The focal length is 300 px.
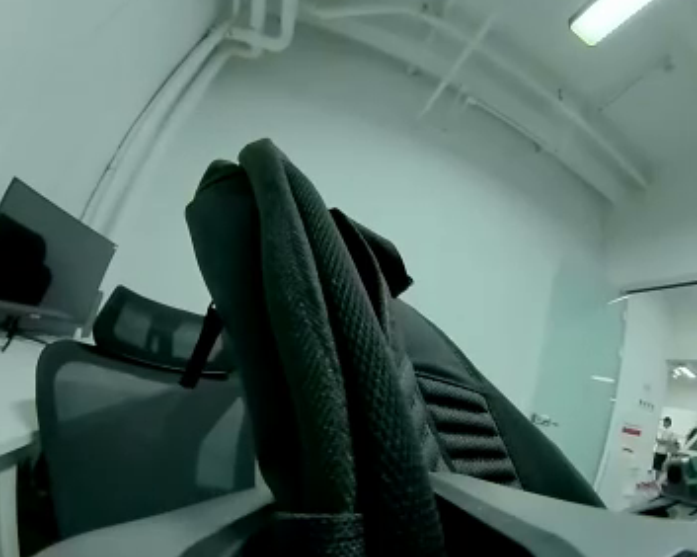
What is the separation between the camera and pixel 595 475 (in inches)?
74.72

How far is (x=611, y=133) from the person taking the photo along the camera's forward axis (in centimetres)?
219.9

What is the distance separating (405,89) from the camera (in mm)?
2498

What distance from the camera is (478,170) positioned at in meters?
2.499

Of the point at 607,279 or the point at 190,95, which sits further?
the point at 607,279

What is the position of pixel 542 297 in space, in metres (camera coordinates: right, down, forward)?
(1.732, 0.120, 2.370)

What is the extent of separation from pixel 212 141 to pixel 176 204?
0.495m

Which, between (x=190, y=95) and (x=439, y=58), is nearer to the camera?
(x=190, y=95)

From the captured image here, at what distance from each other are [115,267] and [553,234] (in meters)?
3.529

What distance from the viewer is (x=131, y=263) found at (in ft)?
5.167

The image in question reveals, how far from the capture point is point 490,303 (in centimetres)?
222.0

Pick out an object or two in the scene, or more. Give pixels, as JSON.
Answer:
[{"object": "mesh strap", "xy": [324, 421]}]

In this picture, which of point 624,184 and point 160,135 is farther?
point 624,184

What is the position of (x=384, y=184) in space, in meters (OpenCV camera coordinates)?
(0.253, -0.696, 2.189)

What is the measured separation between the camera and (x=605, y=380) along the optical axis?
222.1cm

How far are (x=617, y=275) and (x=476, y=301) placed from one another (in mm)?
1838

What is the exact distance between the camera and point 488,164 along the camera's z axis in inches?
100.53

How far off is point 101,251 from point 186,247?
58.4 centimetres
